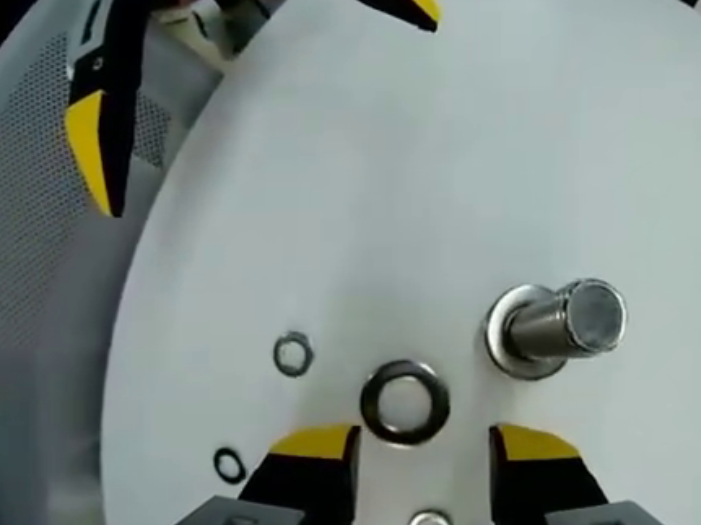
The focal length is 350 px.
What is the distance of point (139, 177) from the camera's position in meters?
0.199

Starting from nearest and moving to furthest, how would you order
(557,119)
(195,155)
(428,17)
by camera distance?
(428,17) → (557,119) → (195,155)

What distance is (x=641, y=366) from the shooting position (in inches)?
4.12

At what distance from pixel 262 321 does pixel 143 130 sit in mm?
162

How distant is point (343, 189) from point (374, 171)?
0.054 feet

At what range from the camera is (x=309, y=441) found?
90 millimetres

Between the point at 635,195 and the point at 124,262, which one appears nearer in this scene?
the point at 635,195

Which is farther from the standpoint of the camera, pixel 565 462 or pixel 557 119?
pixel 557 119

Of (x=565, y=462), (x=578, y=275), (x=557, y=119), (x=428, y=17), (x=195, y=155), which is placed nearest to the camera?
(x=565, y=462)

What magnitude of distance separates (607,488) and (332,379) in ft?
0.434

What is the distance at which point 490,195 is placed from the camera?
0.463 feet

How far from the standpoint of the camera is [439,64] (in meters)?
0.169

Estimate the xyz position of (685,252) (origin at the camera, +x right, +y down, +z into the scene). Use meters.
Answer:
(0.163, -0.007, 0.110)

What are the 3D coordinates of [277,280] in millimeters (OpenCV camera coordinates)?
(-33, 8, 153)

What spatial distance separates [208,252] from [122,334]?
0.078m

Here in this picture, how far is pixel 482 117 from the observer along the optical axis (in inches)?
6.03

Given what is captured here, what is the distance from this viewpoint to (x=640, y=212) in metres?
0.122

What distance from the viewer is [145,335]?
6.47 inches

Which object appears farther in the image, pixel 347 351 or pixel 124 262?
pixel 124 262

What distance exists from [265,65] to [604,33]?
0.239 m

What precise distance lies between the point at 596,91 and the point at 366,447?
221 millimetres

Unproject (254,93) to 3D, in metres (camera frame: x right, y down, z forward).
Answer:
(-0.064, -0.105, 0.193)

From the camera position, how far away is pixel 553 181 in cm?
13.6
